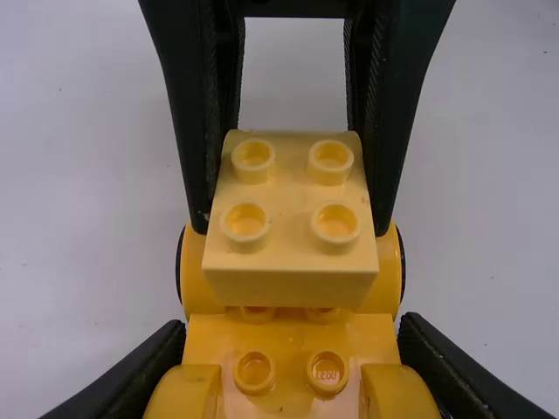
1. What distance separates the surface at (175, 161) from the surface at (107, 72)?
About 9.1 centimetres.
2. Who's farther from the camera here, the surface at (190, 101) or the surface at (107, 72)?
The surface at (107, 72).
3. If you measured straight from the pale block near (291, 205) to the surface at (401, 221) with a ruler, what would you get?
About 7.3 centimetres.
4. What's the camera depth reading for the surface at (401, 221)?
About 13.0 centimetres.
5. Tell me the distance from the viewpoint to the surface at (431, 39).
About 6.1 centimetres.
